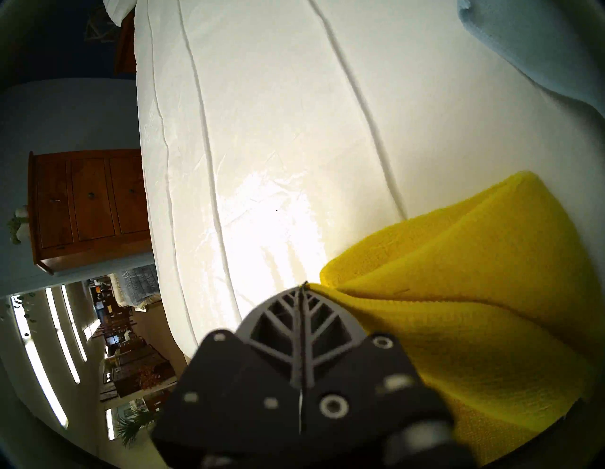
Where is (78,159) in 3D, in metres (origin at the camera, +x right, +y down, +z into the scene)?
(-1.272, -0.402, 1.095)

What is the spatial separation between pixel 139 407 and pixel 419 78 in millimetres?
5969

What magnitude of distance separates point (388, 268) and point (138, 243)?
4.996 ft

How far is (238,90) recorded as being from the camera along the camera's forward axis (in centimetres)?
23.9

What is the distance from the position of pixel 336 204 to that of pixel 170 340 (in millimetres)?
5181

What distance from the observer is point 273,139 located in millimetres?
199

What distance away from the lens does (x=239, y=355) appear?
0.068 m

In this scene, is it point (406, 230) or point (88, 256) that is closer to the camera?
point (406, 230)

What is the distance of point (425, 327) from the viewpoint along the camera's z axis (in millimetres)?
93

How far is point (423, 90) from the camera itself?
0.114 meters

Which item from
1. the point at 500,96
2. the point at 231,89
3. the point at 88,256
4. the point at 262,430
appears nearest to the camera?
the point at 262,430

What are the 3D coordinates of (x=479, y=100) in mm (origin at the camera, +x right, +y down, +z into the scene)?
(89, -63, 96)

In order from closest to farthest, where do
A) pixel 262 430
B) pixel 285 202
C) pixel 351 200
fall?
1. pixel 262 430
2. pixel 351 200
3. pixel 285 202

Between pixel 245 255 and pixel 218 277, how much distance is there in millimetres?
80

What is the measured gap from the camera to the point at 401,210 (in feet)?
0.416

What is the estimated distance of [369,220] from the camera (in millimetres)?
140

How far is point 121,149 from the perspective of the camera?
127.7 centimetres

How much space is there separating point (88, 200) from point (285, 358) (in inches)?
61.41

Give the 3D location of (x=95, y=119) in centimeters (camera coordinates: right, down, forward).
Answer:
(-162.3, -87.9, 151.6)

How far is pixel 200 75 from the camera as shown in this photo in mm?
312

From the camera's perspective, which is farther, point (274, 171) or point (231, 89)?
point (231, 89)

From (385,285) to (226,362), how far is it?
0.260 ft

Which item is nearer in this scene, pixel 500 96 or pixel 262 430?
pixel 262 430
